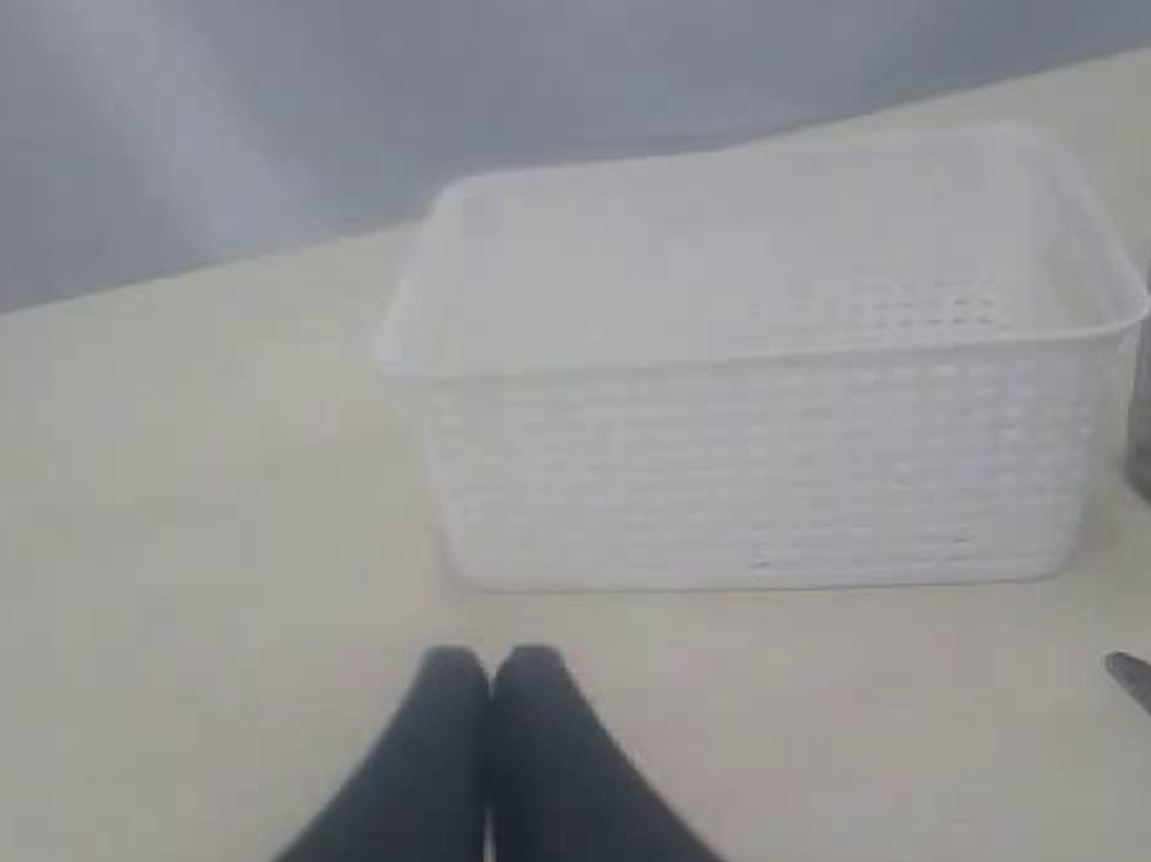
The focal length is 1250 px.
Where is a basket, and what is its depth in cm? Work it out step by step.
Position in the image: (801, 361)
Edges: (415, 406), (1118, 340)
Size in pixels = √((1118 − 415)² + (406 − 340)²) = 706 px
Physical size ≈ 18.7 cm
Depth = focal length × physical size ÷ size in pixels = 1250 × 18.7 ÷ 706 = 33.1 cm
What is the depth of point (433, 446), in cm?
37.7
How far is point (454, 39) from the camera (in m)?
0.778
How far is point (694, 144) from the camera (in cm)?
85.8
